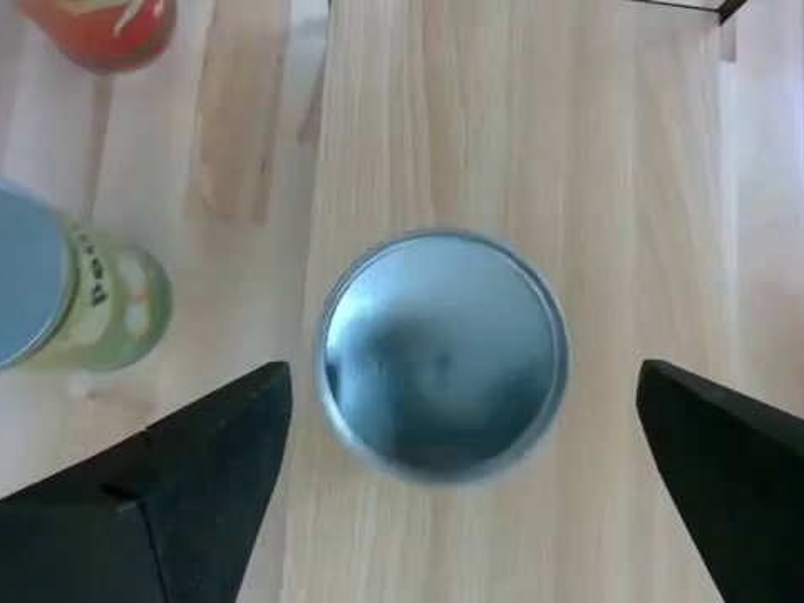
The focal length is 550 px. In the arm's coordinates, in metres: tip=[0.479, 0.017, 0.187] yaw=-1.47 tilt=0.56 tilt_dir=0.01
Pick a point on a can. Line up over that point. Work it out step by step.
Can: pixel (444, 354)
Where the gripper would land: (458, 395)
Offset right in the picture ≈ -0.004 m
Offset up in the picture ≈ 0.011 m
Picture right, in the arm's axes = (cos(yaw), sin(yaw)) = (cos(-1.47), sin(-1.47)) = (0.101, -0.995)
Picture up, in the arm's axes = (-sin(yaw), cos(yaw)) = (0.995, 0.101)
Move = offset right · picture right + offset up · picture up = -0.004 · (0.101, -0.995) + 0.011 · (0.995, 0.101) = (0.011, 0.005) m
Target = tip + move = (0.479, 0.017) + (0.011, 0.005) = (0.490, 0.022) m
Length of the move = √(0.011² + 0.005²) = 0.012 m
Lined up before moving (within 0.02 m)? 0.012 < 0.02, so yes
